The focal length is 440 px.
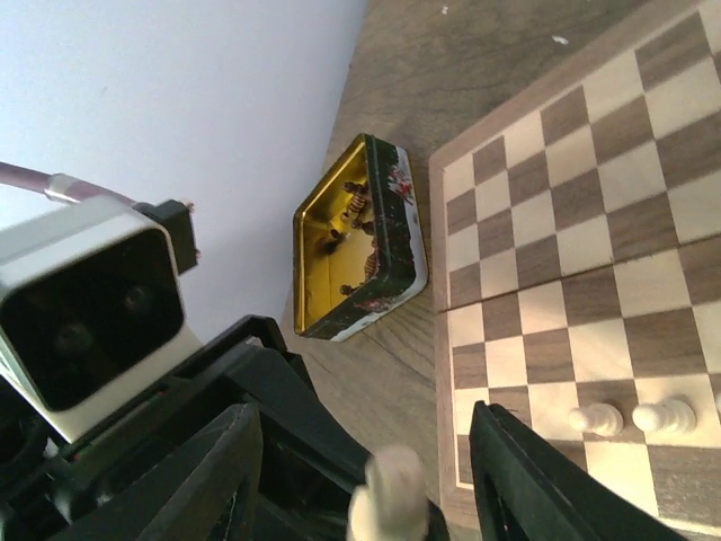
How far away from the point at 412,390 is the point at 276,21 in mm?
574

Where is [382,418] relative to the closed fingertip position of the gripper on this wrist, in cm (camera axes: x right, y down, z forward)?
(2.1, 10.6, 32.1)

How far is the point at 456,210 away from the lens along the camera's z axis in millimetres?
344

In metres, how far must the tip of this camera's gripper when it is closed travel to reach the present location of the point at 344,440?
0.03

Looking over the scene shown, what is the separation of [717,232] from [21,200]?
2.236 ft

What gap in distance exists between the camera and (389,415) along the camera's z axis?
0.41 metres

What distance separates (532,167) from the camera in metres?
0.29

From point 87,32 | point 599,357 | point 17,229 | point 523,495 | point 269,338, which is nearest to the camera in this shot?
point 523,495

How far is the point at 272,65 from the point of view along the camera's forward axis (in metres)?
0.66

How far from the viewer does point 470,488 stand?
28.2cm

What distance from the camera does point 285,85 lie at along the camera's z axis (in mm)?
680

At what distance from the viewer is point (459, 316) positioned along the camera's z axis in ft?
1.05

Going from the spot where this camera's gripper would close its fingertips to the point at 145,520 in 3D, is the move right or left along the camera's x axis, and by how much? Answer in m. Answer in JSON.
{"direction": "left", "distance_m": 0.027}

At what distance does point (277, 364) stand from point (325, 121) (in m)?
0.64

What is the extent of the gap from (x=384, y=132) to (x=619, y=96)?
30.2cm

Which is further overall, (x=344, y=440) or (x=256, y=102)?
(x=256, y=102)

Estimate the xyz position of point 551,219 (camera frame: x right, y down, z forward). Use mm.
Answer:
(118, -31, 268)

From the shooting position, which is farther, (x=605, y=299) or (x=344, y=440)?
(x=605, y=299)

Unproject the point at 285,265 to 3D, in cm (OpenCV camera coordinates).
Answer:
(-12.1, -0.8, 73.4)

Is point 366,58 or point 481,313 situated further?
point 366,58

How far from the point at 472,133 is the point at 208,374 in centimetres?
28.5

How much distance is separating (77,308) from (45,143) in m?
0.58

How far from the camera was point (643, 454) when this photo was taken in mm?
201

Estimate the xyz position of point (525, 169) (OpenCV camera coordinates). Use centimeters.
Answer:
(11.2, -6.7, 29.3)

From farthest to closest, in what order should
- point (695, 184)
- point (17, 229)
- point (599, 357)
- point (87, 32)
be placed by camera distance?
point (87, 32) → point (599, 357) → point (695, 184) → point (17, 229)

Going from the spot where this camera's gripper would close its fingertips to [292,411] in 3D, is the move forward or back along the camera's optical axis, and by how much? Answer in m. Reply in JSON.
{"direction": "forward", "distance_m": 0.034}

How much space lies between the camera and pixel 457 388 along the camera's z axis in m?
0.31
